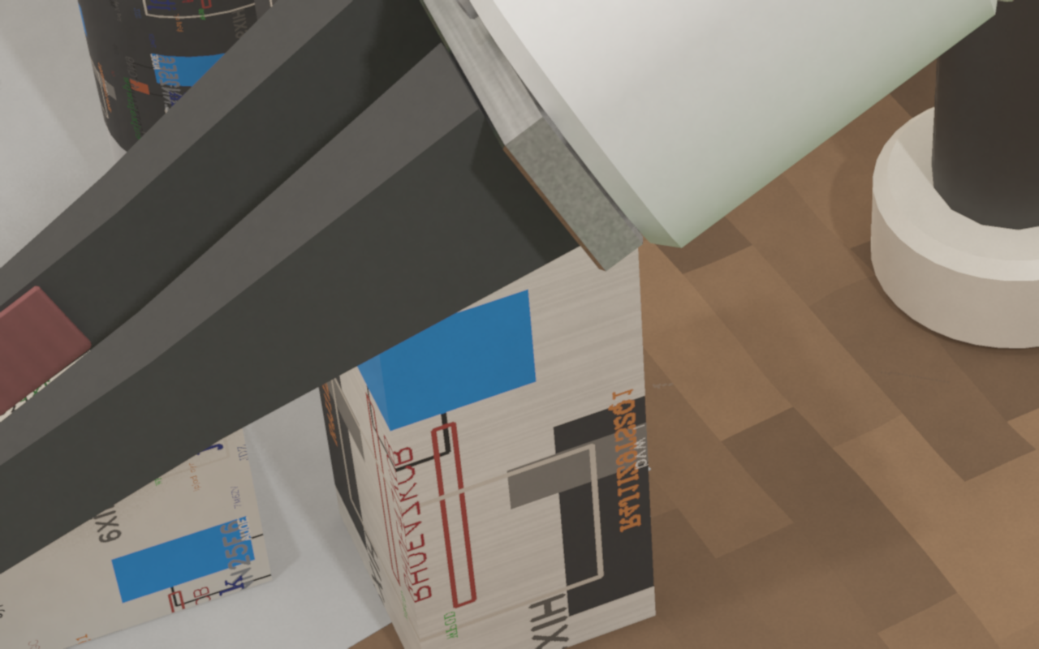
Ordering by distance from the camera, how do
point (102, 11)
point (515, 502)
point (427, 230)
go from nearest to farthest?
point (427, 230)
point (515, 502)
point (102, 11)

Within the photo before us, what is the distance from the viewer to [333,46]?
0.363 meters

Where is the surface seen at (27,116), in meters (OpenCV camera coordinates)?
(-0.158, -0.067, 0.924)

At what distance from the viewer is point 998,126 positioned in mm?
785

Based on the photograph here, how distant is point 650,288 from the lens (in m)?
0.853

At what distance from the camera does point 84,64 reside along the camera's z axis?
941mm

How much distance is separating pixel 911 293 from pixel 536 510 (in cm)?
16.2

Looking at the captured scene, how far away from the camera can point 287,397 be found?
0.332m

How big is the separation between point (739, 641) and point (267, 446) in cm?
15.0

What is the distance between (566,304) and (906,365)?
0.183 m

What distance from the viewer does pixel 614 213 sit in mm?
313

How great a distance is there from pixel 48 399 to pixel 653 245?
0.536 meters

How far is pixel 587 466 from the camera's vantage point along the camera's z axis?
2.342ft

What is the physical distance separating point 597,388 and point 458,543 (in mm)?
55

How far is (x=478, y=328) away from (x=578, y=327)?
0.087ft

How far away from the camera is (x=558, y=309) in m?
0.672

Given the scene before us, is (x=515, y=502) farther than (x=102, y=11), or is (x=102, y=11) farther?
(x=102, y=11)

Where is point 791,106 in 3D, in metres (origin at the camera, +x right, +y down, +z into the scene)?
(0.029, -0.023, 0.310)

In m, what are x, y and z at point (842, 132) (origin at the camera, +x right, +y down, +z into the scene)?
(0.100, -0.060, 0.895)

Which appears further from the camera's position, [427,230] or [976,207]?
[976,207]

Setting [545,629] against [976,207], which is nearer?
[545,629]

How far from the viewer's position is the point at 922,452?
80.1 centimetres

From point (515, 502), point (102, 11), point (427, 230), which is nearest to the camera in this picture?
point (427, 230)
